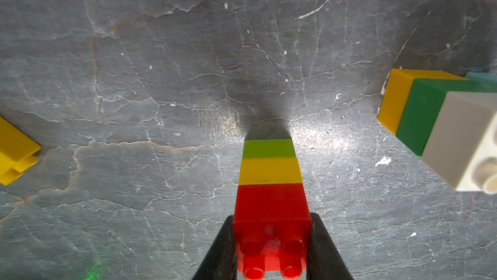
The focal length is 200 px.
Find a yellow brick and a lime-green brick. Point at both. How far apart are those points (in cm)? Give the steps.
Yellow brick: pixel (260, 171), depth: about 10.4 cm
Lime-green brick: pixel (277, 147), depth: about 12.0 cm
Offset across the image: about 1.3 cm
Depth offset = 12.0 - 10.4 = 1.6 cm
Distance = sqrt(offset across the image^2 + depth offset^2) = sqrt(1.3^2 + 1.6^2) = 2.1 cm
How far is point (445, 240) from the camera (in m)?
0.18
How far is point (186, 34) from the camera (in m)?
0.10
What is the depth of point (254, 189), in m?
0.09
